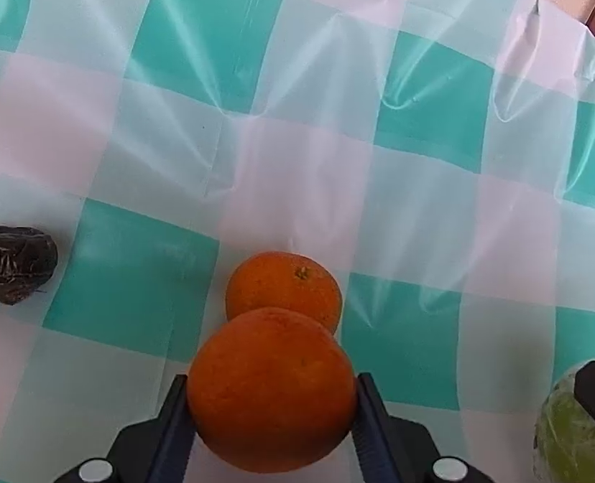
1. I'd like the distance from the camera to point [129, 30]. Measure in inches. Round it.
6
2. From the viewpoint of this shot, is point [220, 420] under 5.7 in away?
Yep.
3. How far away does point [180, 447] sit from the point where this was shot? Measure in inches. Round it.
3
4. Can you see whether point [338, 458] or point [181, 102] is farther from the camera?
point [181, 102]
5. depth from camera for point [159, 8]
Measure in inches. Round it.
6
